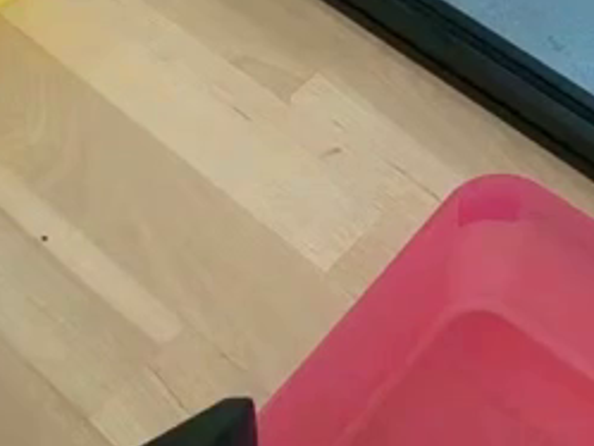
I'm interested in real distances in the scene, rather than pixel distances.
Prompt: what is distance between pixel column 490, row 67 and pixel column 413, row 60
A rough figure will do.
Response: ~4 centimeters

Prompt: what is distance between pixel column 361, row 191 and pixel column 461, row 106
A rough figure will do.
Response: ~6 centimeters

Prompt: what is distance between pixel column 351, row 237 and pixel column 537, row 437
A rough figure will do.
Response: ~10 centimeters

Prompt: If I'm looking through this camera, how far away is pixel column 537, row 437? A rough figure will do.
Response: ~25 centimeters

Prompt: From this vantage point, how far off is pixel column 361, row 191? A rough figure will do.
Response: ~30 centimeters

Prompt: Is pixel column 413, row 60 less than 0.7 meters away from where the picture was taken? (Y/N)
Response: Y

